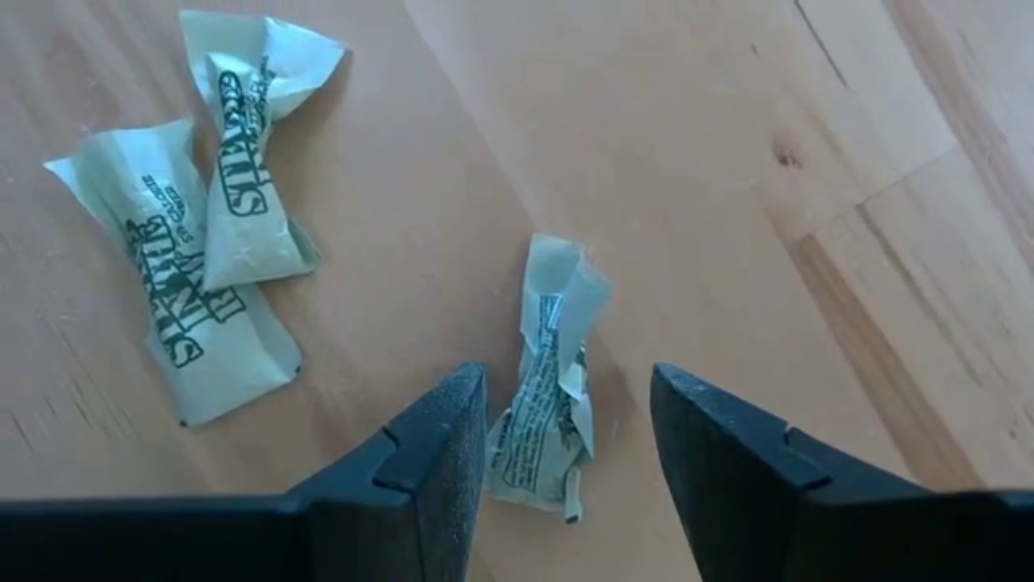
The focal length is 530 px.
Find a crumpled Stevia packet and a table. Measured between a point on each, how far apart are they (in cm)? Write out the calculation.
Crumpled Stevia packet: pixel (548, 385), depth ~ 10.8 cm
Table: pixel (907, 131), depth ~ 11.1 cm
Difference in the image plane ~ 9.4 cm
Depth difference = 11.1 - 10.8 = 0.3 cm
Straight-line distance = sqrt(difference in the image plane**2 + depth difference**2) = sqrt(9.4**2 + 0.3**2) = 9.4 cm
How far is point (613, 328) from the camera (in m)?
0.11
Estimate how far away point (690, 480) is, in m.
0.09
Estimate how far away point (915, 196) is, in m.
0.11
